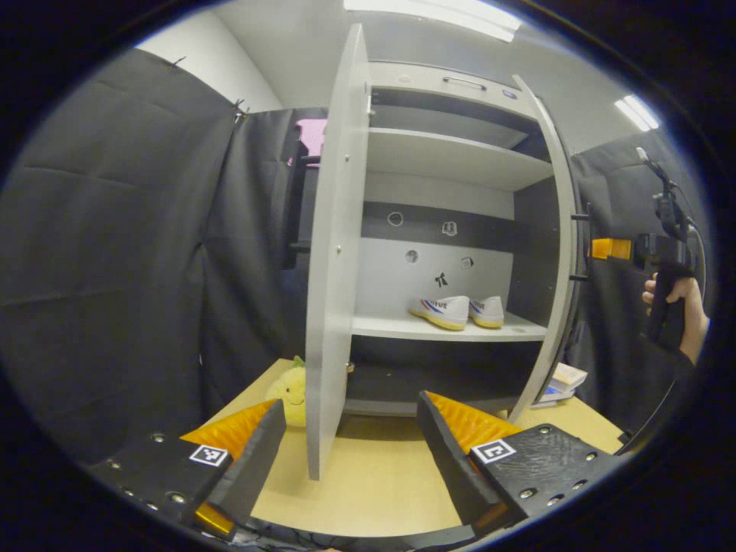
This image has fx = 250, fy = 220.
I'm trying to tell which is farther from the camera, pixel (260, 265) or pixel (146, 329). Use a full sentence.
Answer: Between pixel (260, 265) and pixel (146, 329), the greater distance from the camera belongs to pixel (260, 265).
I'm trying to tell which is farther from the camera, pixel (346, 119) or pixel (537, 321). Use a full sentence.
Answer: Between pixel (346, 119) and pixel (537, 321), the greater distance from the camera belongs to pixel (537, 321).
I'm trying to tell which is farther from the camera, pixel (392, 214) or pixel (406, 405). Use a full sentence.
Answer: Between pixel (392, 214) and pixel (406, 405), the greater distance from the camera belongs to pixel (392, 214).
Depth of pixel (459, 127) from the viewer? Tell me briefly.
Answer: From the lens, pixel (459, 127) is about 23.1 inches away.
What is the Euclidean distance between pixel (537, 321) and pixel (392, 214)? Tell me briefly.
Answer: Straight-line distance, pixel (537, 321) to pixel (392, 214): 22.3 inches.
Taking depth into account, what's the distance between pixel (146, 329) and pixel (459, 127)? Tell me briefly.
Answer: The distance separating pixel (146, 329) and pixel (459, 127) is roughly 50.2 inches.
